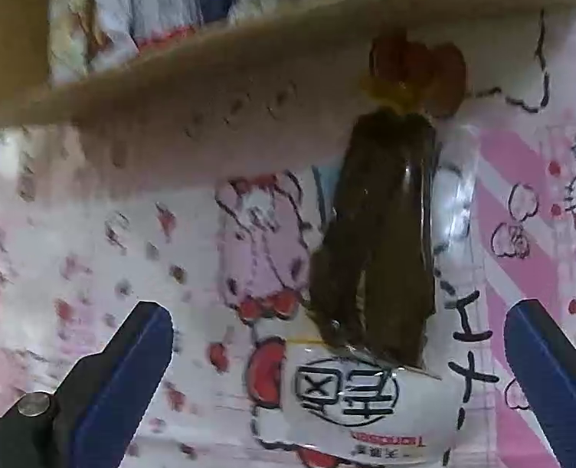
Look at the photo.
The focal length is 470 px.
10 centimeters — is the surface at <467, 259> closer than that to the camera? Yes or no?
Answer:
no
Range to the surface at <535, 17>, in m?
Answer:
0.151 meters
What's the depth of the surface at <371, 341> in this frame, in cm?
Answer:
16.6 centimeters
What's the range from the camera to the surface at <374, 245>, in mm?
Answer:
167 millimeters
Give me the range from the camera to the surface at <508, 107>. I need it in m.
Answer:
0.155 meters
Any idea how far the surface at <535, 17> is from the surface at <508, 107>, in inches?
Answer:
1.6 inches
